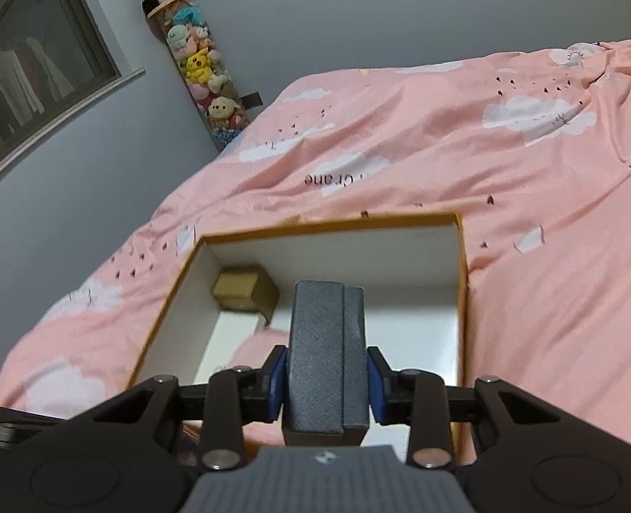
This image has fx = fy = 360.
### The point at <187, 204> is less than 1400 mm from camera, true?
Yes

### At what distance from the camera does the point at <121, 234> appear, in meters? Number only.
1.557

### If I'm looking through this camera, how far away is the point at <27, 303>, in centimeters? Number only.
108.1

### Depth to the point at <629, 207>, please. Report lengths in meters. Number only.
0.282

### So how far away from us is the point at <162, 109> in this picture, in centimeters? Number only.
176.1

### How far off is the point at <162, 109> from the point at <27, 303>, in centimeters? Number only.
124.9

